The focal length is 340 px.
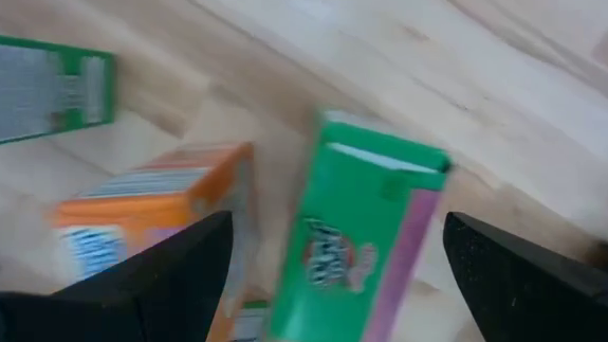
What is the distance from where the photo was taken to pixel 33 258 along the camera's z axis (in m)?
0.24

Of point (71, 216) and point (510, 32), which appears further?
point (510, 32)

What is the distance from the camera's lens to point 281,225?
0.23 metres

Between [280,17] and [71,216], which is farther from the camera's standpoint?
[280,17]

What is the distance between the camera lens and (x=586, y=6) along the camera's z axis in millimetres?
198

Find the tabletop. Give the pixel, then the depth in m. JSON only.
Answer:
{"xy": [516, 61], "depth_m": 0.207}

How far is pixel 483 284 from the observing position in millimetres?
85

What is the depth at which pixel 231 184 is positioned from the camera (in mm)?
161

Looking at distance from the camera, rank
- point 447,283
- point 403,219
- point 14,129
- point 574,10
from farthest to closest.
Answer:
1. point 447,283
2. point 574,10
3. point 14,129
4. point 403,219

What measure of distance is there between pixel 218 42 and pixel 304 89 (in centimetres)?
5.9

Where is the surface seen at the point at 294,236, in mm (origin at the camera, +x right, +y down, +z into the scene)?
(-3, 21, 108)

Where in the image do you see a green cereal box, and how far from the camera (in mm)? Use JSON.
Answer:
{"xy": [363, 239], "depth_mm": 105}

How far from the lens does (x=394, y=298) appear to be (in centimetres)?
11.1

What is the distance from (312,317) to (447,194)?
0.15m

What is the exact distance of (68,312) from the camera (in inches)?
1.70

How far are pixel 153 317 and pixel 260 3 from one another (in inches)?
7.33

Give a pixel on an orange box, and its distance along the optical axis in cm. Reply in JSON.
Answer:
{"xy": [152, 214], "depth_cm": 10.6}

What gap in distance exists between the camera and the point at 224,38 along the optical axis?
20.5cm

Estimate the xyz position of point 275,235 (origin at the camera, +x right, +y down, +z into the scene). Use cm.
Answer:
(-2.0, 4.4, 23.5)

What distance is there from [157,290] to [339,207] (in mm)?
57
